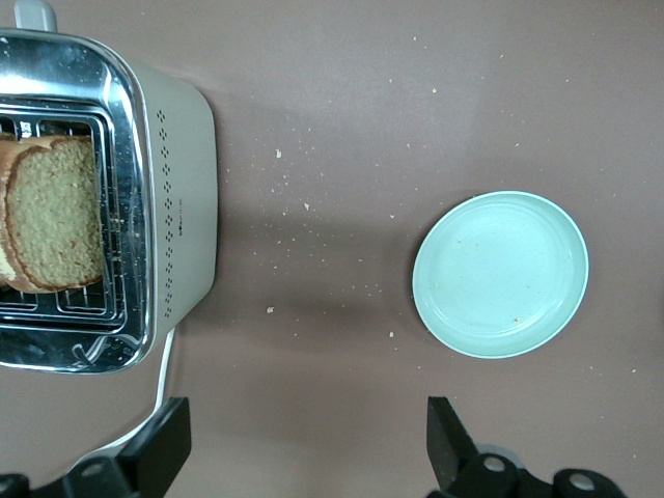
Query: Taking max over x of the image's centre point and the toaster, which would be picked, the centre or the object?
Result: The centre
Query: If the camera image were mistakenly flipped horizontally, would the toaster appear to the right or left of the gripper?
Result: Right
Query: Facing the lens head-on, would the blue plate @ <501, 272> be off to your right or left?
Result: Left
